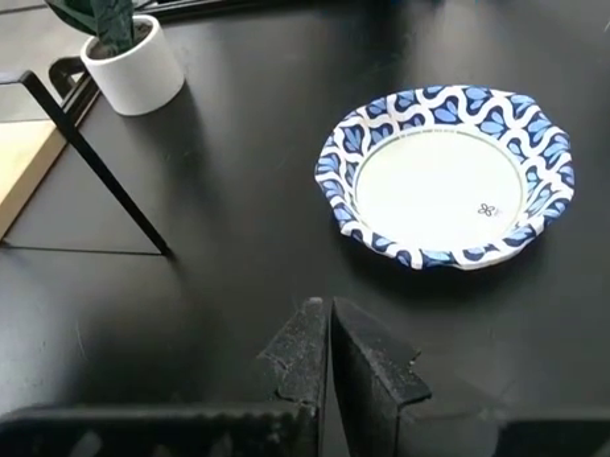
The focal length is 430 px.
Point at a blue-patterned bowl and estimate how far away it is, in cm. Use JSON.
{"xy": [468, 139], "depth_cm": 36.0}
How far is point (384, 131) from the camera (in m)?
0.371
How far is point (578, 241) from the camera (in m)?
0.296
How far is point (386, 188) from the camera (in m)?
0.352
